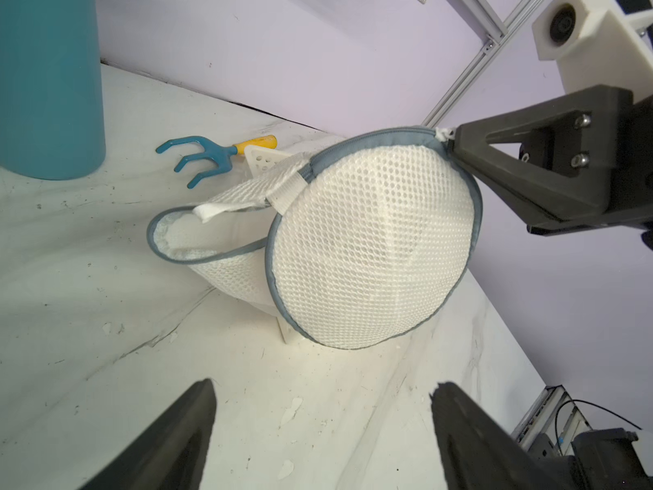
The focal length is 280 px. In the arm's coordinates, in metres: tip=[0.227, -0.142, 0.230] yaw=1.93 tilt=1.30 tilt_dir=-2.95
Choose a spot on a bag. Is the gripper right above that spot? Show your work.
Bag: at (371, 250)
Where the gripper would land: (192, 478)
Gap right in the picture ≈ 0.036 m
Gap up in the picture ≈ 0.087 m
Picture right, in the arm's axes = (cos(yaw), sin(yaw)) = (cos(1.93), sin(1.93)) = (-0.352, 0.936)
Picture up, in the arm's axes = (-sin(yaw), cos(yaw)) = (-0.936, -0.352)
Move = gap right × picture right + gap up × picture up = 0.036 × (-0.352, 0.936) + 0.087 × (-0.936, -0.352) = (-0.094, 0.003) m
Goal = tip + move = (0.227, -0.142) + (-0.094, 0.003) = (0.133, -0.139) m
Length of the move = √((-0.094)² + 0.003²) = 0.094 m
Lined up (within 0.02 m)? 0.094 ≥ 0.02, so no
